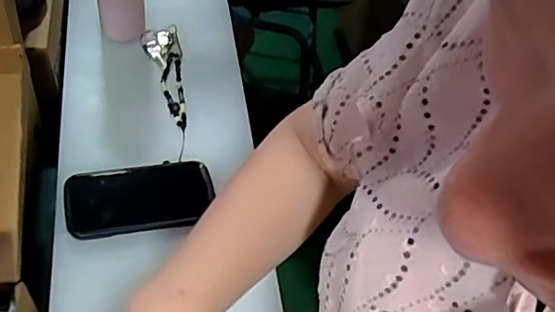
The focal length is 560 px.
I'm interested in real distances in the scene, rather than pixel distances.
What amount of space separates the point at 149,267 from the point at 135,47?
338 mm

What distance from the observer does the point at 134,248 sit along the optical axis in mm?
595

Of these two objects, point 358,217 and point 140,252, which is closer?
point 358,217

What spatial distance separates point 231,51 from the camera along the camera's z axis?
0.811 meters

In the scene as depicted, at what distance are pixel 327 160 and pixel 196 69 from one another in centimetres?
41.3

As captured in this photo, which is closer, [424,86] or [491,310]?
[491,310]

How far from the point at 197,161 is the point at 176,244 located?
11.6 cm

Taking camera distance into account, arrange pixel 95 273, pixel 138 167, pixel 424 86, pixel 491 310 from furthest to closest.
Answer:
1. pixel 138 167
2. pixel 95 273
3. pixel 424 86
4. pixel 491 310

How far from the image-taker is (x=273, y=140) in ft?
1.473

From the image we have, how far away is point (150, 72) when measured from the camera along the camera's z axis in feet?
2.481

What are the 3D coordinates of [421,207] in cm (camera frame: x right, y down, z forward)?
(6.8, 2.5, 28.3)

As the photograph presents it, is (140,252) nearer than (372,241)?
No

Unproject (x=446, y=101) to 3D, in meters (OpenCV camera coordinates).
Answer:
(0.079, -0.026, 0.282)

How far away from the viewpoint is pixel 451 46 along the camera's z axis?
27.2 cm

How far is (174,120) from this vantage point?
0.712 metres

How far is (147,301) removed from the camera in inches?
13.67

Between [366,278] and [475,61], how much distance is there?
0.115 m

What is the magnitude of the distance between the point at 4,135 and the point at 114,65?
6.77 inches

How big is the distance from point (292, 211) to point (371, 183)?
0.106 meters

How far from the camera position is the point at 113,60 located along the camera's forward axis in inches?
29.29

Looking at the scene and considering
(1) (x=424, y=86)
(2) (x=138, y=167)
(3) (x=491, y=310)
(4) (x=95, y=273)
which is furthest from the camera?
(2) (x=138, y=167)

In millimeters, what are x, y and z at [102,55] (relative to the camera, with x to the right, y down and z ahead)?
(-237, -137, 741)

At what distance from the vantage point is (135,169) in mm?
648
